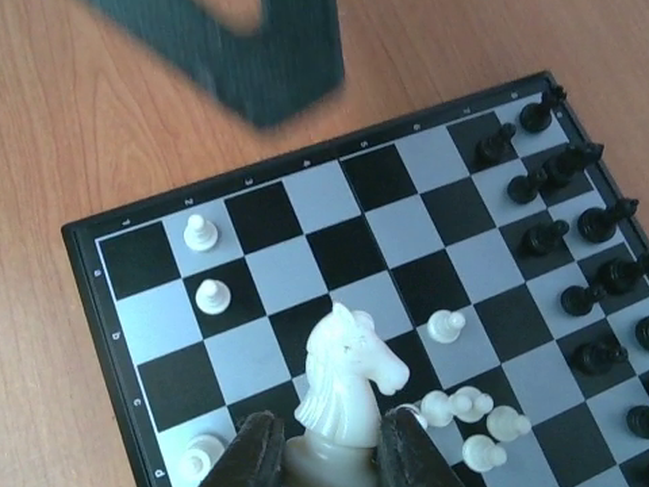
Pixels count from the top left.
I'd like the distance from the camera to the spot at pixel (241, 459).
7.0 cm

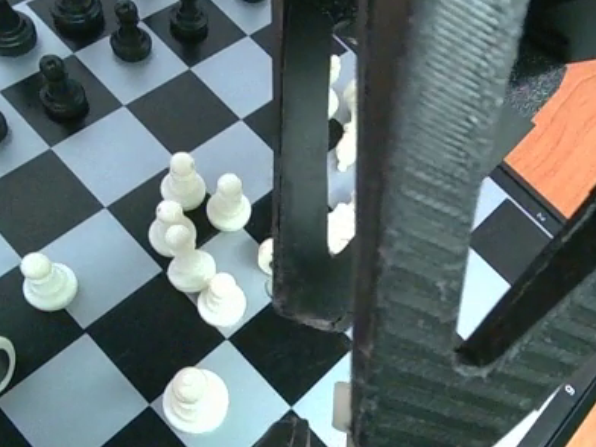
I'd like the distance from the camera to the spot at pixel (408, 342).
6.3 cm

